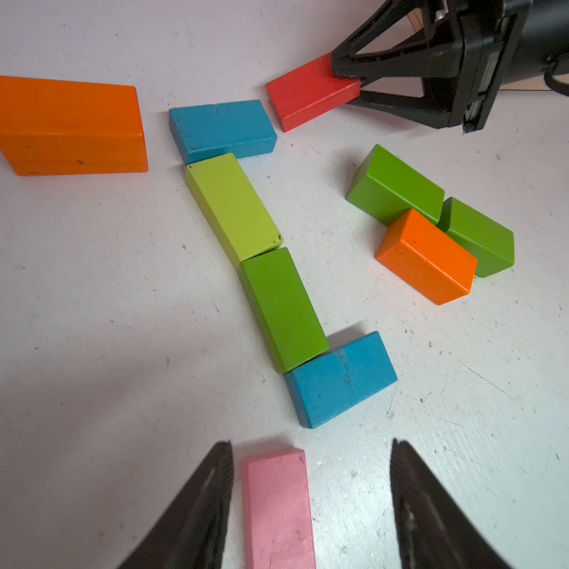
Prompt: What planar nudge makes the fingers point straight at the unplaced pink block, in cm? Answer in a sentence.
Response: Relative to where the gripper currently aims, the unplaced pink block lies 1.4 centimeters to the left and 6.1 centimeters down.

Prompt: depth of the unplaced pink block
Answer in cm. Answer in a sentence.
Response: The unplaced pink block lies at roughly 14.2 centimeters from the camera.

